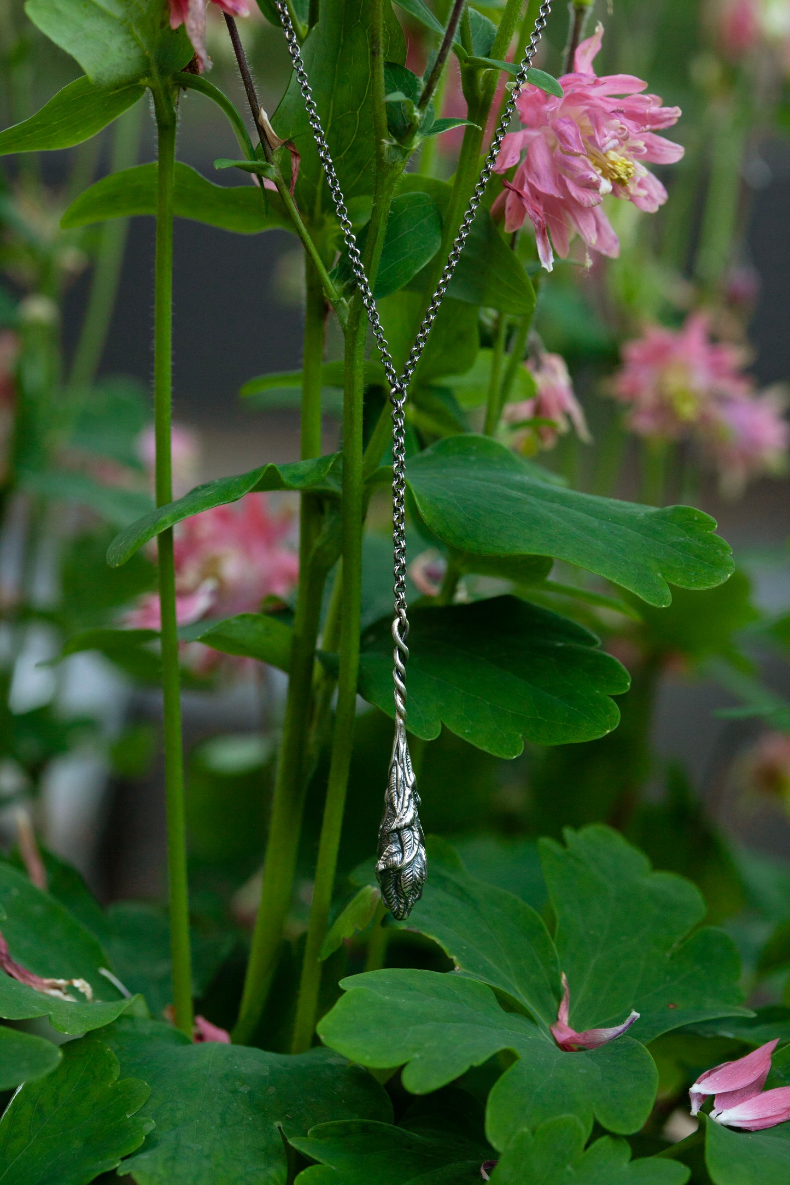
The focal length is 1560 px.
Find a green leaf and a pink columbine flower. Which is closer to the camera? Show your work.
Green leaf: pixel (472, 1038), depth ~ 23.3 cm
Pink columbine flower: pixel (585, 157), depth ~ 26.7 cm
Compare the depths: 23.3 < 26.7
Answer: green leaf
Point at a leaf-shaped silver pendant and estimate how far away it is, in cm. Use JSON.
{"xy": [402, 836], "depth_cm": 25.5}
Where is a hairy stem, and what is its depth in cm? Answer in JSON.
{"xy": [168, 575], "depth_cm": 27.8}
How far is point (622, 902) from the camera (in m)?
0.298
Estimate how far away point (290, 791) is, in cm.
29.5
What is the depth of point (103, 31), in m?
0.251
